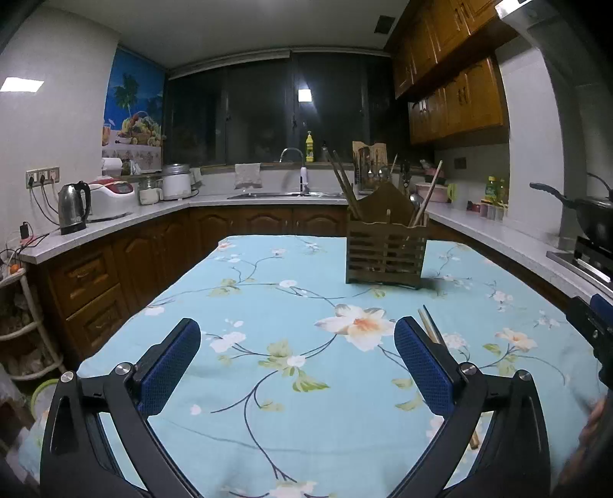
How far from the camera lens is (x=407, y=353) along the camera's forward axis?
92 millimetres

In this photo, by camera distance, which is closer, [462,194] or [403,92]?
[462,194]

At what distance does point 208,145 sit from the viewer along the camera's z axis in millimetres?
2047

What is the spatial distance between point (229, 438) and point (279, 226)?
1.362 meters

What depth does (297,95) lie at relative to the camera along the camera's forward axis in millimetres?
1840

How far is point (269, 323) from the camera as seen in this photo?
1.020 ft

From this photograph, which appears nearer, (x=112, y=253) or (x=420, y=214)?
(x=420, y=214)

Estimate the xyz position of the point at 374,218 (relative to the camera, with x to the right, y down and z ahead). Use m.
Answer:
(0.153, -0.065, 0.440)

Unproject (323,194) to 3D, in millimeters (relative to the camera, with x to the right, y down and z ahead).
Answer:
(224, -448, 1812)

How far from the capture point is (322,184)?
187.8cm

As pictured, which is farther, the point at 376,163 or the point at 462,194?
the point at 376,163

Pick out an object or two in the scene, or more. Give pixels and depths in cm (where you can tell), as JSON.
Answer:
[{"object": "kettle", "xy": [72, 207]}, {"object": "rice cooker", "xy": [111, 199], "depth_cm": 90.0}, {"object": "sink", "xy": [283, 195]}]

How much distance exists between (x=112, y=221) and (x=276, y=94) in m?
1.785

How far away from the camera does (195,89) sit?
187.4 cm

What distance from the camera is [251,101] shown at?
74.88 inches

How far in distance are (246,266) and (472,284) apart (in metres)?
0.495

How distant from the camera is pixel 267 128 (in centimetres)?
195.7

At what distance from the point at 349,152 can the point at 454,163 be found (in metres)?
0.913
